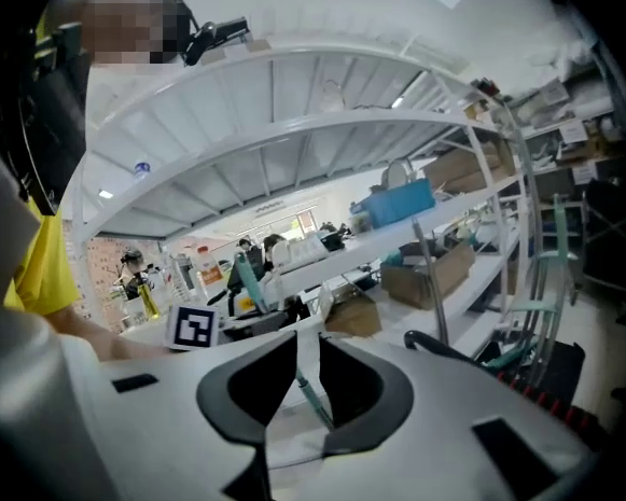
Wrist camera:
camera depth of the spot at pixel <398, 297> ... 77cm
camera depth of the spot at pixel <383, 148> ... 82cm
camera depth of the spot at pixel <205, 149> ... 35cm
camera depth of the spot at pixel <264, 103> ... 68cm
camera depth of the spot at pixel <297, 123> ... 40cm
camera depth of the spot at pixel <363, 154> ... 85cm
